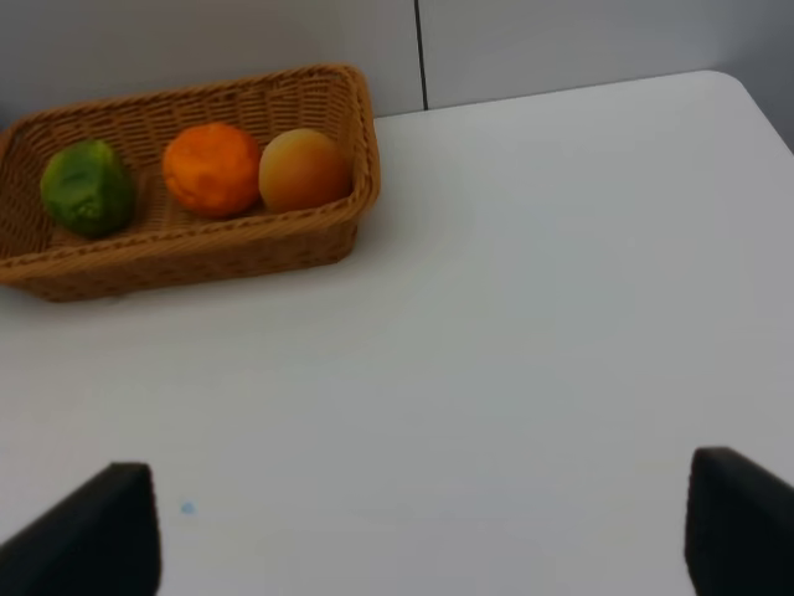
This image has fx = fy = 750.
[request] Forward distance along the gripper's axis, fingertips to the basket at <171, 247>? Report lengths in cm.
[reply] ~36.7 centimetres
[request] What's the left-right separation from the fingertips to the basket at <171, 247>? Report lengths in cm.
[reply] Left by 14.9 centimetres
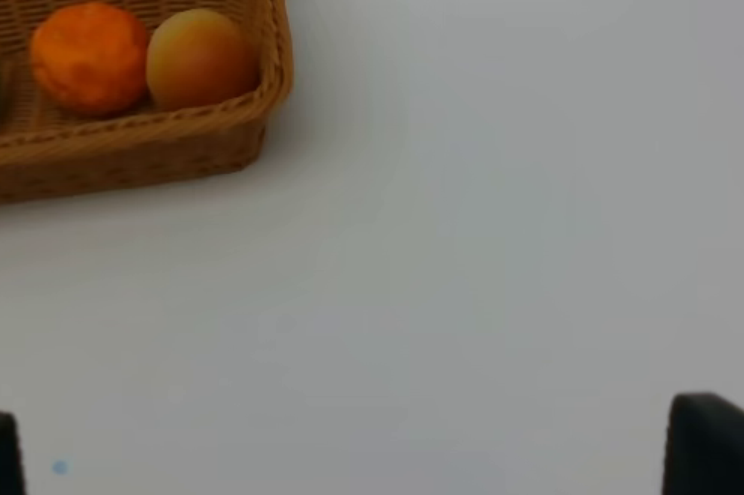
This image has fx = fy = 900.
[request] Forward distance along the gripper's axis, fingertips to the basket at <38, 152>? Report lengths in cm.
[reply] ~36.7 centimetres
[request] What's the left-right separation from the fingertips to the basket at <38, 152>? Report lengths in cm.
[reply] Left by 15.1 centimetres
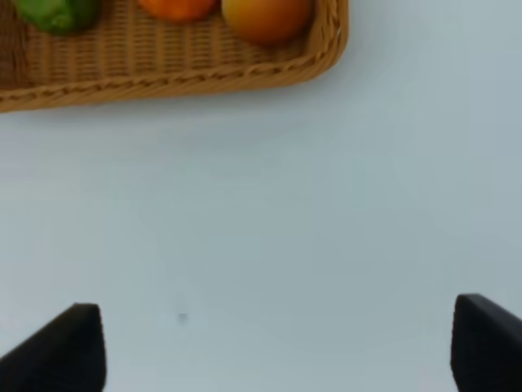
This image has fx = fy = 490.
[request] Forward distance along the gripper's axis, fingertips to the basket at <136, 56>? Report lengths in cm.
[reply] ~33.3 centimetres
[request] What's the left-right separation from the fingertips to the basket at <136, 56>? Report lengths in cm.
[reply] Left by 10.7 centimetres
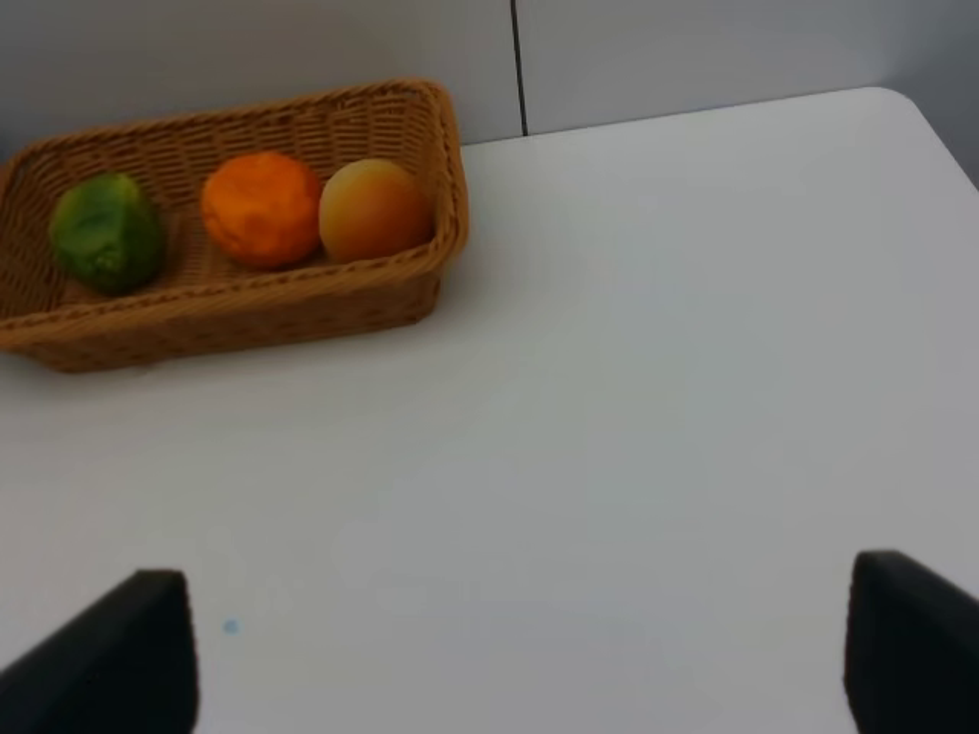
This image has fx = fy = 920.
[request] Forward distance along the gripper's axis, fingertips to the basket at <208, 305>? Report lengths in cm.
[reply] ~36.7 centimetres
[request] What's the left-right separation from the fingertips to the basket at <208, 305>? Report lengths in cm.
[reply] Left by 15.1 centimetres
